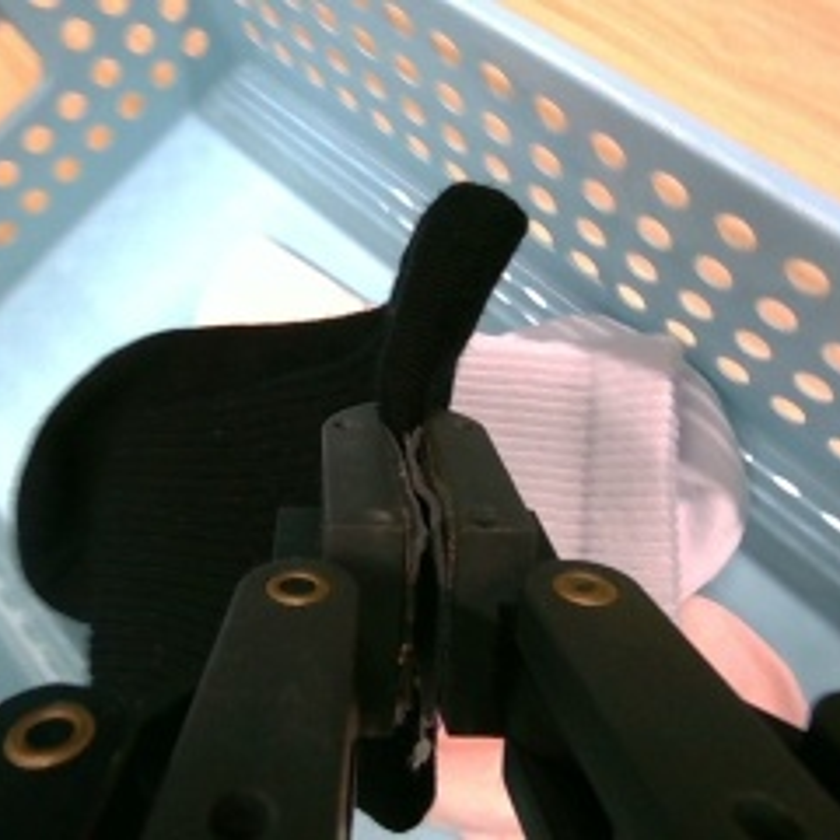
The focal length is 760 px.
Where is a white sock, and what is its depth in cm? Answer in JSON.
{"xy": [589, 435], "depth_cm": 17.6}
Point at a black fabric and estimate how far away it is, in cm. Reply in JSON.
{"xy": [187, 456], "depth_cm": 18.8}
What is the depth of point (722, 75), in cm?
22.7
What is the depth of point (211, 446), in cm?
18.7
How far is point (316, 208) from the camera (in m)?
0.244
